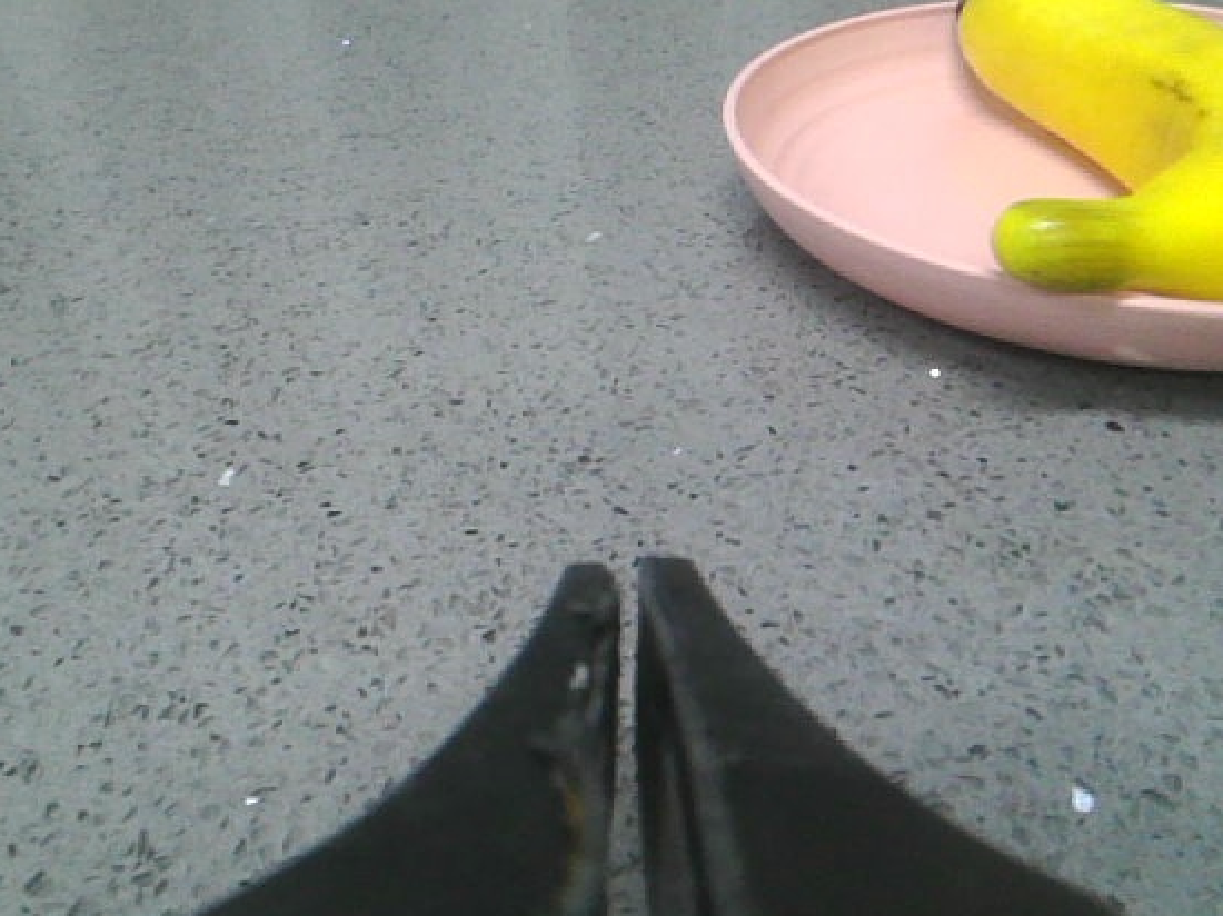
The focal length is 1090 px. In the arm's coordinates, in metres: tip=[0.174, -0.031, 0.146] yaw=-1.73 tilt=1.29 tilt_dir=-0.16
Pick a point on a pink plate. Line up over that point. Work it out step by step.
Pink plate: pixel (879, 156)
Spot straight below the gripper: (607, 896)
Error right in the picture ≈ 0.077 m
Error up in the picture ≈ 0.221 m
Picture right, in the arm's axes = (cos(yaw), sin(yaw)) = (cos(-1.73), sin(-1.73)) = (-0.159, -0.987)
Picture up, in the arm's axes = (-sin(yaw), cos(yaw)) = (0.987, -0.159)
Move = error right · picture right + error up · picture up = 0.077 · (-0.159, -0.987) + 0.221 · (0.987, -0.159) = (0.206, -0.111) m
New position = tip + move = (0.174, -0.031) + (0.206, -0.111) = (0.380, -0.142) m
Length of the move = √(0.206² + (-0.111)²) = 0.234 m
Lined up before the move (within 0.02 m)? 0.234 ≥ 0.02, so no
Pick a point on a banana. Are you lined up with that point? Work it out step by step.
Banana: pixel (1201, 118)
Spot straight below the gripper: (607, 896)
Error right in the picture ≈ 0.126 m
Error up in the picture ≈ 0.151 m
Picture right, in the arm's axes = (cos(yaw), sin(yaw)) = (cos(-1.73), sin(-1.73)) = (-0.159, -0.987)
Picture up, in the arm's axes = (-sin(yaw), cos(yaw)) = (0.987, -0.159)
Move = error right · picture right + error up · picture up = 0.126 · (-0.159, -0.987) + 0.151 · (0.987, -0.159) = (0.129, -0.148) m
New position = tip + move = (0.174, -0.031) + (0.129, -0.148) = (0.303, -0.179) m
Length of the move = √(0.129² + (-0.148)²) = 0.196 m
Lined up (within 0.02 m)? 0.196 ≥ 0.02, so no
